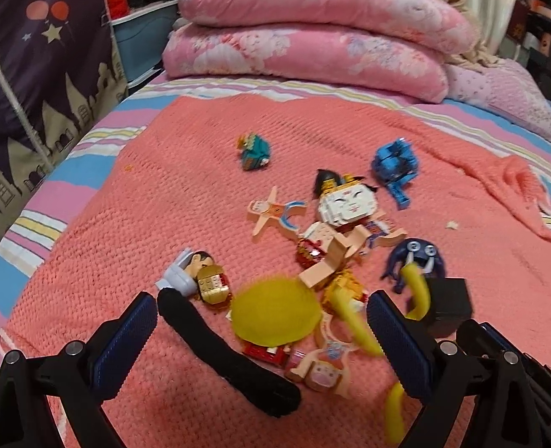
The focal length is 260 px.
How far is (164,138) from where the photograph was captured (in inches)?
14.77

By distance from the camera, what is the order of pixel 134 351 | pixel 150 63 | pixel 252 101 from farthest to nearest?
pixel 150 63, pixel 252 101, pixel 134 351

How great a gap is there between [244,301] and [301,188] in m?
0.168

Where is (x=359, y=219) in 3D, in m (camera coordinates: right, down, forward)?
(0.093, -0.005, 0.279)

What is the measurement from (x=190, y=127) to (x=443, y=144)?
43.9cm

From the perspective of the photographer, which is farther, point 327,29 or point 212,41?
point 212,41

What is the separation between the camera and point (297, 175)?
13.37 inches

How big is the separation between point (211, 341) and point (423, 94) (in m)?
0.632

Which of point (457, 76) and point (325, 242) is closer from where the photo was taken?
point (325, 242)

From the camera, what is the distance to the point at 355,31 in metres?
0.427

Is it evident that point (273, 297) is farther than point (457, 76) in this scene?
No

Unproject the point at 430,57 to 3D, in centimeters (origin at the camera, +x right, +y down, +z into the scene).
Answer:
(35.8, -37.8, 42.5)

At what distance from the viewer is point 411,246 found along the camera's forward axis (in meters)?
0.246

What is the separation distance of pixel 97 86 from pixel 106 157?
818 mm

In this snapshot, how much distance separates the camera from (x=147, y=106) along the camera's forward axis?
0.477m

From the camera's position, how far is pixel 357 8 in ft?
1.204

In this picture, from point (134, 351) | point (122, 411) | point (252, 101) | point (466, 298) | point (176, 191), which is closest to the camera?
point (134, 351)

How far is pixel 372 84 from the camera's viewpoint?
48.8 centimetres

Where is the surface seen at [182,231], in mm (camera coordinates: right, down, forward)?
(-104, 8, 277)

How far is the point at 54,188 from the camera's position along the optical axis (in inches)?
12.50

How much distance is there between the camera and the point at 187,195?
0.314 m

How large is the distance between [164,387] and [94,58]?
1.203 metres

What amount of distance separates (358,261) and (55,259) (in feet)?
1.156
